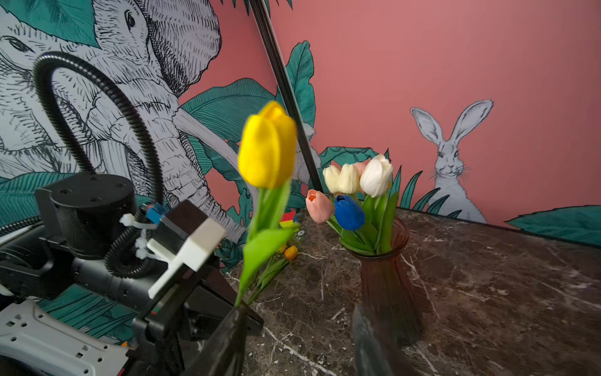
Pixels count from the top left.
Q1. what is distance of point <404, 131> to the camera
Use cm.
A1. 60.1 centimetres

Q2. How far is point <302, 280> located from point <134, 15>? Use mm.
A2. 798 millimetres

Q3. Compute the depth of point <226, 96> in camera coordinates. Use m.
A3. 0.721 metres

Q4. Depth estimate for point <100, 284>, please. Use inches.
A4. 8.4 inches

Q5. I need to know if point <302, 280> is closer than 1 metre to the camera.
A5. yes

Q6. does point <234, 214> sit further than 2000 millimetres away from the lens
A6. no

